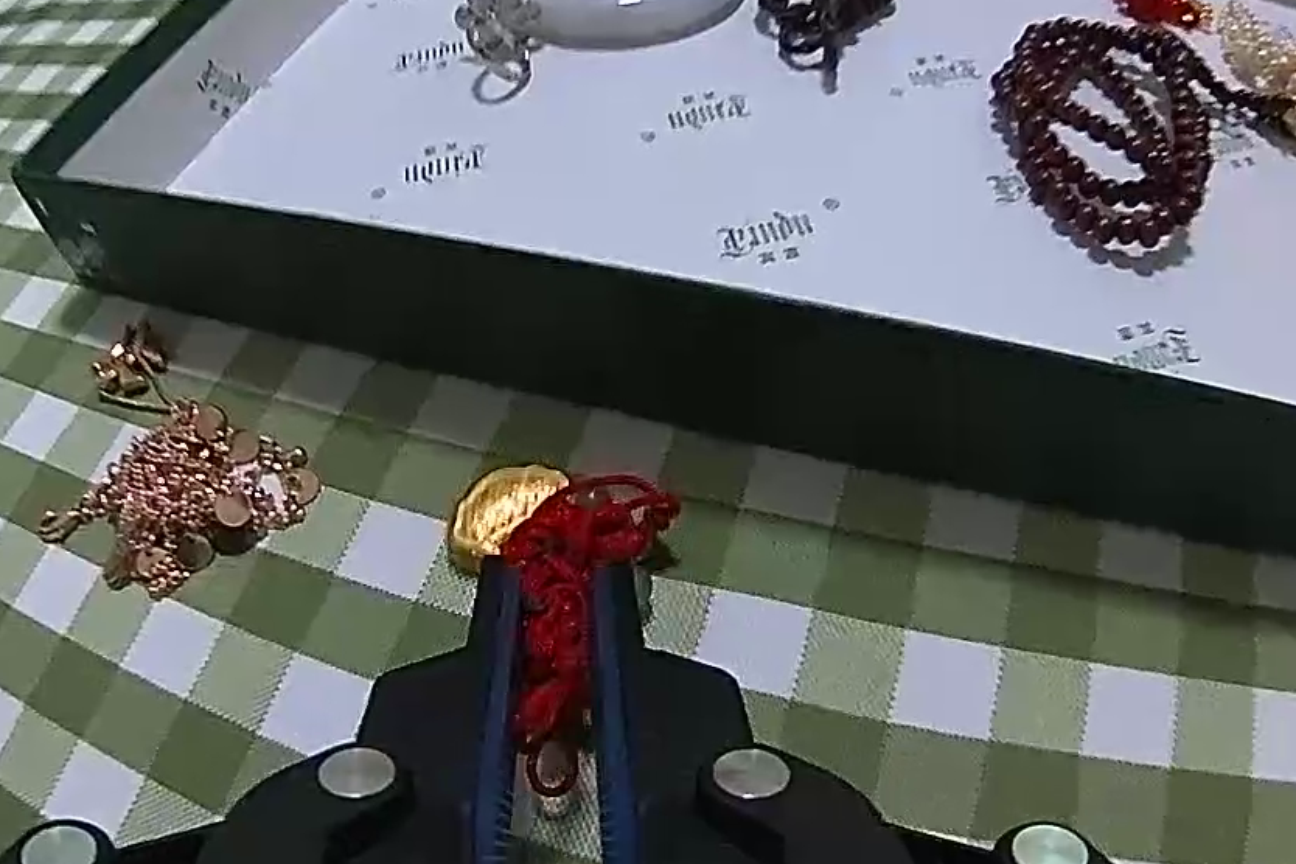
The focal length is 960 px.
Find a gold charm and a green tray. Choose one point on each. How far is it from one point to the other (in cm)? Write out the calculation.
Gold charm: at (507, 508), depth ≈ 14.3 cm
Green tray: at (869, 367), depth ≈ 12.4 cm
Difference in the image plane ≈ 5.4 cm
Depth difference = 14.3 - 12.4 = 1.9 cm
Straight-line distance = sqrt(difference in the image plane^2 + depth difference^2) = sqrt(5.4^2 + 1.9^2) = 5.7 cm
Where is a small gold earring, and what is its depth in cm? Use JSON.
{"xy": [131, 359], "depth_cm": 18.1}
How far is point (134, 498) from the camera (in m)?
0.15
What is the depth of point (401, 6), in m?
0.26
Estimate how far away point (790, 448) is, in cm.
14.9
